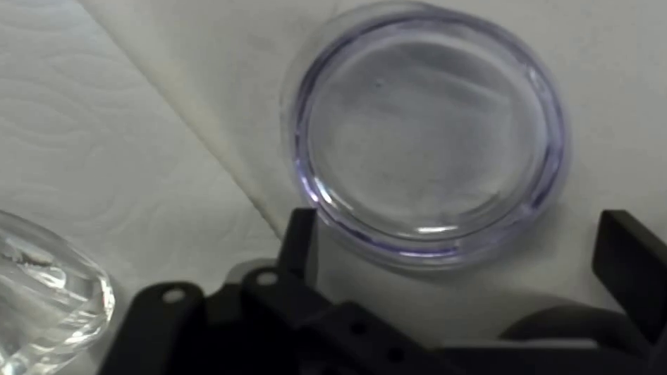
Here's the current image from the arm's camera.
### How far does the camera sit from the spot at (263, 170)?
Estimated at 6.6 inches.

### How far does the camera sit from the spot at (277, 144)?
Estimated at 6.4 inches.

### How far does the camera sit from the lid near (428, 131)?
Estimated at 6.2 inches.

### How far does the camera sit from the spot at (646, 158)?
Estimated at 6.1 inches.

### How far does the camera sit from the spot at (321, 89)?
Estimated at 6.1 inches.

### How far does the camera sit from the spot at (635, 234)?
Estimated at 5.3 inches.

